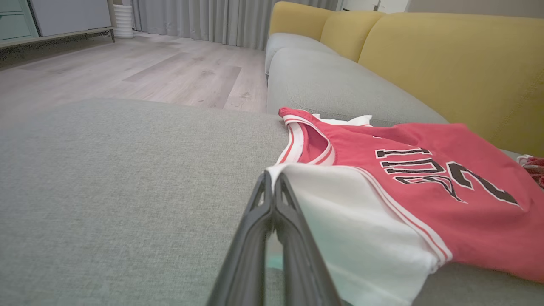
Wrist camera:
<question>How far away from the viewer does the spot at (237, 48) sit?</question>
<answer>It's about 303.3 centimeters away.</answer>
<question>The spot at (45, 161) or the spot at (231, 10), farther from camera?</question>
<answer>The spot at (231, 10), it's more distant.</answer>
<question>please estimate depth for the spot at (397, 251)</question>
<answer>About 12.3 centimeters from the camera.</answer>
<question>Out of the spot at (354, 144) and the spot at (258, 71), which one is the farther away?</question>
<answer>The spot at (258, 71), by depth.</answer>
